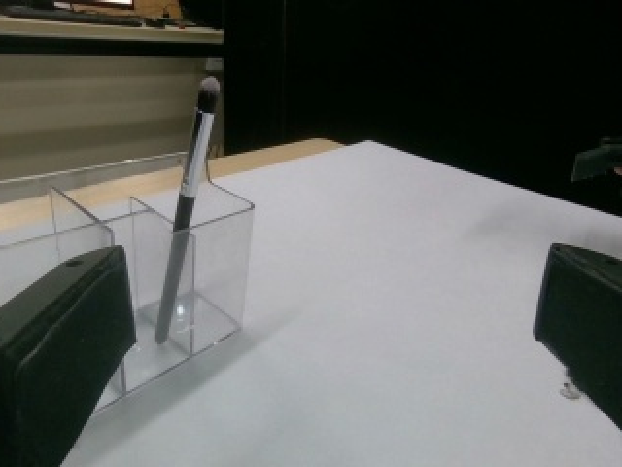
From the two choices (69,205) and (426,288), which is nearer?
(69,205)

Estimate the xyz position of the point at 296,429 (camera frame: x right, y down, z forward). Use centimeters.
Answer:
(-0.8, 9.9, 21.3)

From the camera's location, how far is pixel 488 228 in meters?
0.47

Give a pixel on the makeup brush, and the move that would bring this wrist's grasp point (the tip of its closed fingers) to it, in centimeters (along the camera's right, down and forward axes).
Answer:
(183, 209), offset (-6.3, -1.9, 7.8)

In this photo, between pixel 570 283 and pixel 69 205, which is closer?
pixel 570 283

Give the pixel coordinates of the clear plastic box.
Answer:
[150, 257]

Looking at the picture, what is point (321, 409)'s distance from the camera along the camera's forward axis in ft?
0.74

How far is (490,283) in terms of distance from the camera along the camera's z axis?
0.38 metres

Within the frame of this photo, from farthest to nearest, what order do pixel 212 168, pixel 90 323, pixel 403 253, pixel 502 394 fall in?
pixel 212 168, pixel 403 253, pixel 502 394, pixel 90 323

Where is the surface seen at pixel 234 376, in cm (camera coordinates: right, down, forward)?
(-4.4, 8.1, 23.6)

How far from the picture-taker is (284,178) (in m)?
0.52

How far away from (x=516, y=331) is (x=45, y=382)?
1.070 feet

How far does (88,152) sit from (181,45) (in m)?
0.60

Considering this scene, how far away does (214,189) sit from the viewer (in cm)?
24.8

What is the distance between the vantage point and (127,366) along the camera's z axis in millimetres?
205

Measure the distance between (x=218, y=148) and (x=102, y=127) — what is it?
0.63 m

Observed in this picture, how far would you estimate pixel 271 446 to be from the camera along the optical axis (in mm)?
202

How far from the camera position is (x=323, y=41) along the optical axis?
143.5cm

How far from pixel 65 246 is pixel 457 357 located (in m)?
0.24
